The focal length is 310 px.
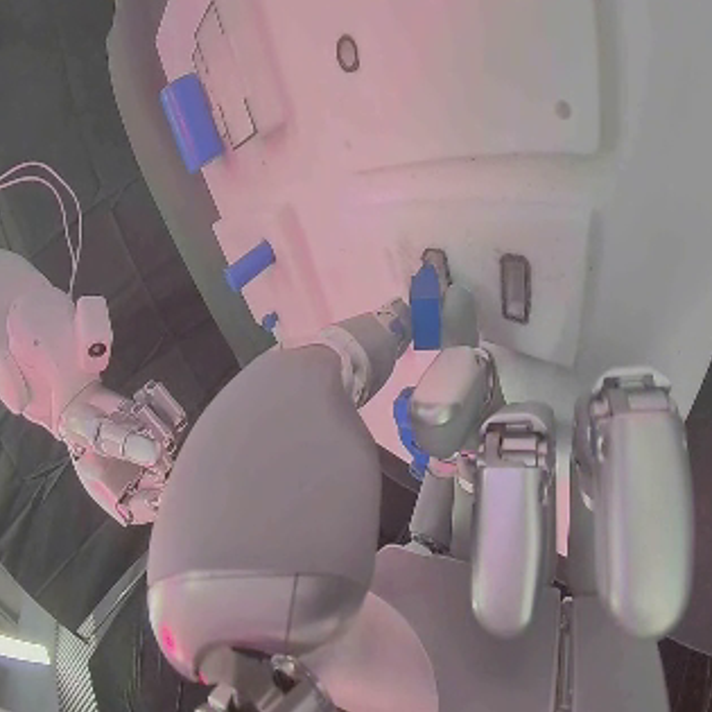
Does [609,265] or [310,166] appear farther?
[310,166]

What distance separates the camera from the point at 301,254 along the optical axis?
0.21 meters

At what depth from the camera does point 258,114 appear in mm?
144

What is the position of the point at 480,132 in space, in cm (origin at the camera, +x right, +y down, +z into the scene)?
(3.7, -5.8, 8.3)

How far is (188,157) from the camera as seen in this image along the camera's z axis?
0.20 meters

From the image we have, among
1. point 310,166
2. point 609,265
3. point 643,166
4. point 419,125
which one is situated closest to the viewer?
point 643,166

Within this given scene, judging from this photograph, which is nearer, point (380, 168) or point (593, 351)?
point (593, 351)

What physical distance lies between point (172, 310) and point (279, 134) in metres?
1.04

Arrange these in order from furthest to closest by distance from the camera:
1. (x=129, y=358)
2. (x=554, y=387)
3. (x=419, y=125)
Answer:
(x=129, y=358), (x=554, y=387), (x=419, y=125)

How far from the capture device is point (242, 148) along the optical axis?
204 millimetres

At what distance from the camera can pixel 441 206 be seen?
11.2 centimetres

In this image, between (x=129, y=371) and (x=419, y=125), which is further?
(x=129, y=371)

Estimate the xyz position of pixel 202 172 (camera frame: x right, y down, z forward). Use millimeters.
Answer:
(-164, -153, 286)

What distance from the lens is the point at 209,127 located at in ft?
0.66

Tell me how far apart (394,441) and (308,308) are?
0.13 meters

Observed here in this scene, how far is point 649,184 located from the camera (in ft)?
0.18

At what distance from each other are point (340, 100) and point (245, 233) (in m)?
0.16

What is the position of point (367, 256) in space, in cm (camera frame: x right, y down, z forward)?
(0.6, -4.3, 16.4)

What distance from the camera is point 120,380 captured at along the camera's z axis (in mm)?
886

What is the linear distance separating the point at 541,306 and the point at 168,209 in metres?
0.58

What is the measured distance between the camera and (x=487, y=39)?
0.07 m

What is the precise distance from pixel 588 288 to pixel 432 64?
0.08 m

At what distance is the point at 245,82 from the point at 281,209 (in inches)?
2.88
